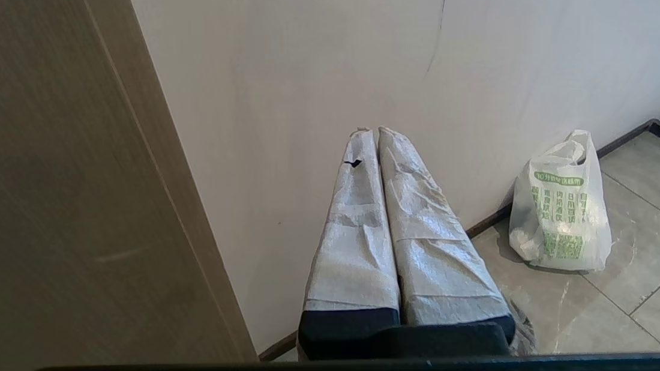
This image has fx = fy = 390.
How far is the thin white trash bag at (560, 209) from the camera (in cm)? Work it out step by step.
True span ≈ 32.5 cm
Opposite edges: (560, 143), (560, 269)
Span in the image = 269 - 143 = 126 px
Distance from the camera = focal length · true span / span in the image = 390 · 32.5 / 126 = 100.6 cm
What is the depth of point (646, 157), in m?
1.36
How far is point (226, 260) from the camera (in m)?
0.57
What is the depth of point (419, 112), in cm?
60.5
